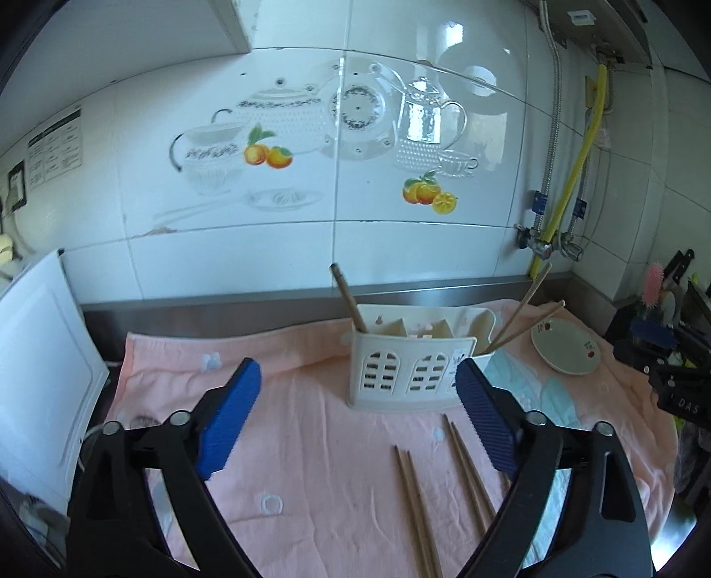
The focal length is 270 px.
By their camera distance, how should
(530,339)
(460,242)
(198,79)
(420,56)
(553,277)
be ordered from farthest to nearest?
(553,277) > (530,339) > (460,242) > (420,56) > (198,79)

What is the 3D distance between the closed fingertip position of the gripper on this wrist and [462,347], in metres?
0.22

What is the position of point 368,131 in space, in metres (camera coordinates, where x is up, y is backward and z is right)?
(0.211, -0.329, 0.013)

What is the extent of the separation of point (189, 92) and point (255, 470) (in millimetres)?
483

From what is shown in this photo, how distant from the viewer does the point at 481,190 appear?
1.361 ft

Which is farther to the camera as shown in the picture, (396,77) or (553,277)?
(553,277)

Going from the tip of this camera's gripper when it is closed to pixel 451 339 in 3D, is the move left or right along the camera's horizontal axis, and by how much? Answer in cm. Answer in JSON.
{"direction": "right", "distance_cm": 10.7}

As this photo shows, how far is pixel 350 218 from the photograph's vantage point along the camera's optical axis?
0.39 m

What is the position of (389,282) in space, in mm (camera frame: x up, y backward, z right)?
(8, -461, 51)

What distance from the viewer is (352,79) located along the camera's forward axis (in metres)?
0.28

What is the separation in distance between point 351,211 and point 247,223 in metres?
0.15

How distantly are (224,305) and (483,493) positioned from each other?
0.45m

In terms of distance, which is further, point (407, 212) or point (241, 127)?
point (407, 212)

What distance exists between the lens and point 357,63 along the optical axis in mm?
274

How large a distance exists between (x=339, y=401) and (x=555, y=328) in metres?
0.51

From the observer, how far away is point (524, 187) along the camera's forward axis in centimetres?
43.1

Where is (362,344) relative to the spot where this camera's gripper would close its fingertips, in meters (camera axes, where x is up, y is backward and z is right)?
(-0.029, -0.175, 0.005)

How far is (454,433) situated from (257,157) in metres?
0.46

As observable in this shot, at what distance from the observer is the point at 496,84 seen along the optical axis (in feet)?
1.05

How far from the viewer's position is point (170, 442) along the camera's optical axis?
58 millimetres

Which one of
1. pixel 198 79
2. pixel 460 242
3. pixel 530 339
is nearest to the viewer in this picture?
pixel 198 79

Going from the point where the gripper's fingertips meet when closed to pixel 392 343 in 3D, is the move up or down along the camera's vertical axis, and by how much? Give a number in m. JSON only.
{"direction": "down", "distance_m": 0.028}

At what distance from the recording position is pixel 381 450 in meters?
0.31

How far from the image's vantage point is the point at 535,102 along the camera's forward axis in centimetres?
34.4

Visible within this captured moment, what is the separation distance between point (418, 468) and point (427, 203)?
37.9 centimetres

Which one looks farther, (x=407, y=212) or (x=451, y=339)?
(x=407, y=212)

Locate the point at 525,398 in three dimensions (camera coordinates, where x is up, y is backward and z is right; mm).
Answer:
(-191, -380, 286)
